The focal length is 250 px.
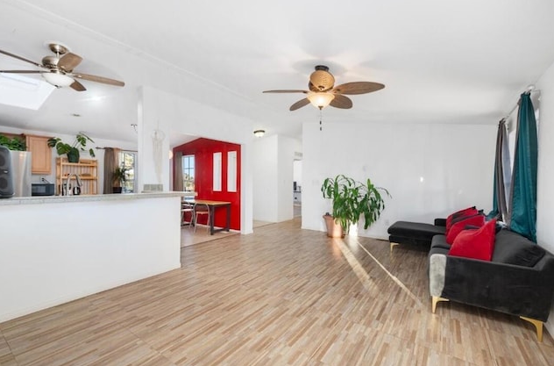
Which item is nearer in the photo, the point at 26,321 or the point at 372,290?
the point at 26,321

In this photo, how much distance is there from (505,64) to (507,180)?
81.0 inches

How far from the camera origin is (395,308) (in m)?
2.63

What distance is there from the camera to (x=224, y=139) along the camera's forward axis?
5.43 meters

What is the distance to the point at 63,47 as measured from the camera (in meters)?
2.76

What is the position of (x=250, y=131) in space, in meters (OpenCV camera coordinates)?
(-0.64, -1.24, 6.10)

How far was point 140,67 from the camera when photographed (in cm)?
328

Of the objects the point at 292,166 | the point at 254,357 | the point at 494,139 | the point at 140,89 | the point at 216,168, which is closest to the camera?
the point at 254,357

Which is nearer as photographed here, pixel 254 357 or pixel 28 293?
pixel 254 357

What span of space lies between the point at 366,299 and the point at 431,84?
2.82m

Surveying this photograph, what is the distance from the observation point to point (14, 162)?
275 cm

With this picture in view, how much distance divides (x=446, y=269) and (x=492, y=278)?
35cm

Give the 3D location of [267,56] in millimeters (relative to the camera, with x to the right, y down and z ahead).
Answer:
(-102, -1404, 2832)

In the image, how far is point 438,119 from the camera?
5094 mm

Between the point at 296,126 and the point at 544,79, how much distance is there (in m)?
4.95

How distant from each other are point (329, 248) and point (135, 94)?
14.7ft

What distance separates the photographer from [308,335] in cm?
215

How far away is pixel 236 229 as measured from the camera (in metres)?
6.28

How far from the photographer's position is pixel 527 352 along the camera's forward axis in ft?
6.48

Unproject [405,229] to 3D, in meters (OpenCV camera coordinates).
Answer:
(2.30, 0.83, 4.55)

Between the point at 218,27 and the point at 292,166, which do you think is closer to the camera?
the point at 218,27

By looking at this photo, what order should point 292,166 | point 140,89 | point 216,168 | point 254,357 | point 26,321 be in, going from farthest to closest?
point 292,166 > point 216,168 > point 140,89 > point 26,321 > point 254,357

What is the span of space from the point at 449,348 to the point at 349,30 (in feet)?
9.03
